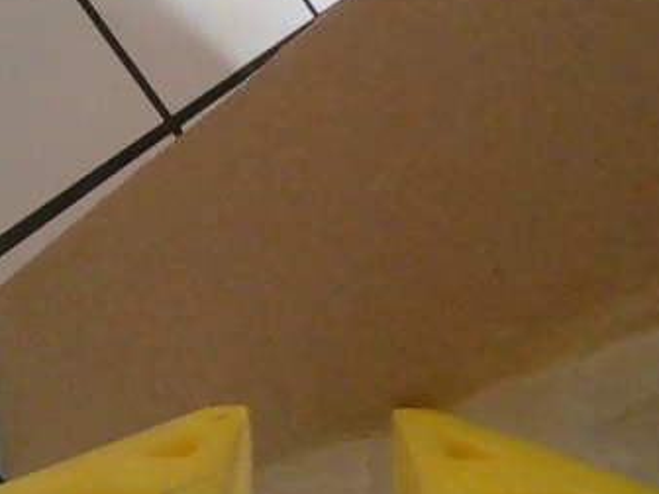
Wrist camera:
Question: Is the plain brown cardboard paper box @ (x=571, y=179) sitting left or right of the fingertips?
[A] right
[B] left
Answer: A

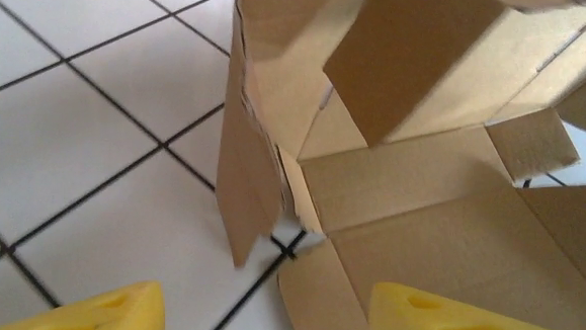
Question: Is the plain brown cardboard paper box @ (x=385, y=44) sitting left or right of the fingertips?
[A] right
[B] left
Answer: A

